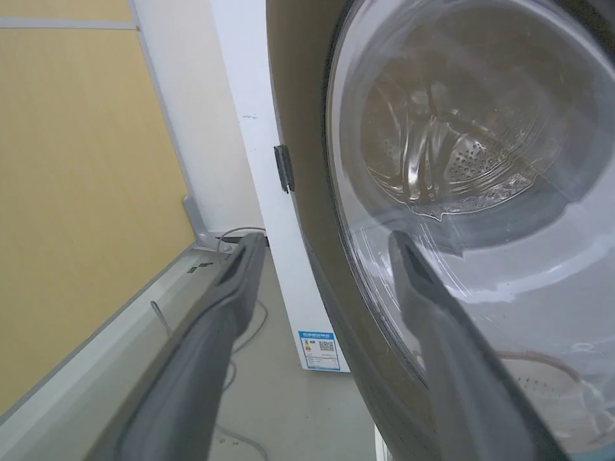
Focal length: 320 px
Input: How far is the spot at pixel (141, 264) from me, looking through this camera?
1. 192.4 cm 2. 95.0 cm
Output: 2. 95.0 cm
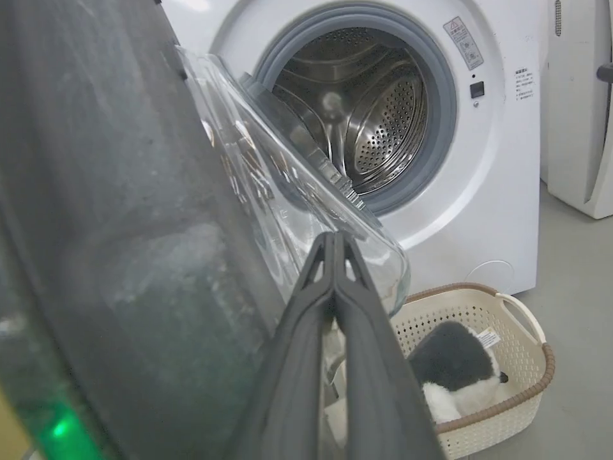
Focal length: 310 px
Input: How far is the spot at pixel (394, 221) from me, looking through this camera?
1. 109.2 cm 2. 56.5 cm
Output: 2. 56.5 cm
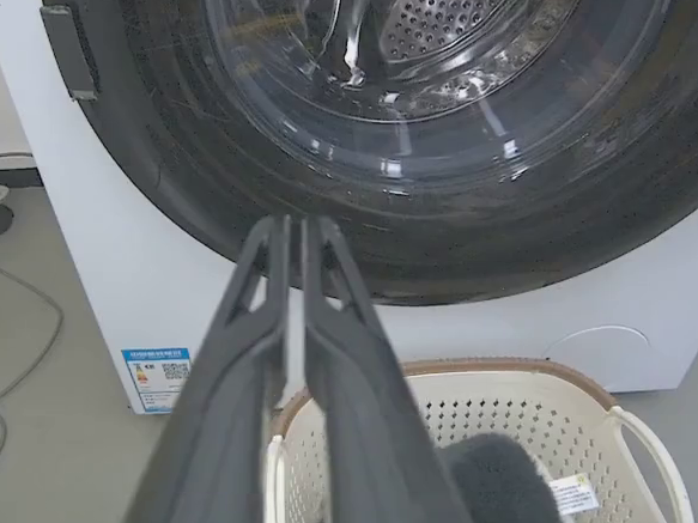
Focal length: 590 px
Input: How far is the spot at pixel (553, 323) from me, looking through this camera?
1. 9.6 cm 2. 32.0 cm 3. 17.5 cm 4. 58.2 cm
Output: 4. 58.2 cm
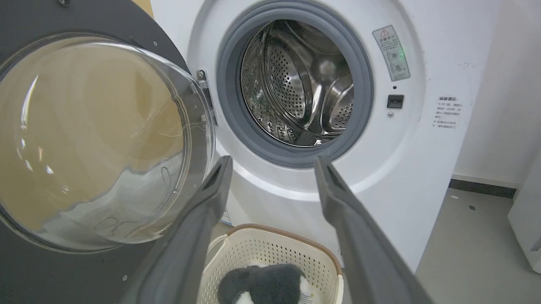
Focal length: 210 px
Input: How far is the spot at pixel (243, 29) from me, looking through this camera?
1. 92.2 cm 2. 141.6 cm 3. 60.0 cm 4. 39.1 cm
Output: 4. 39.1 cm
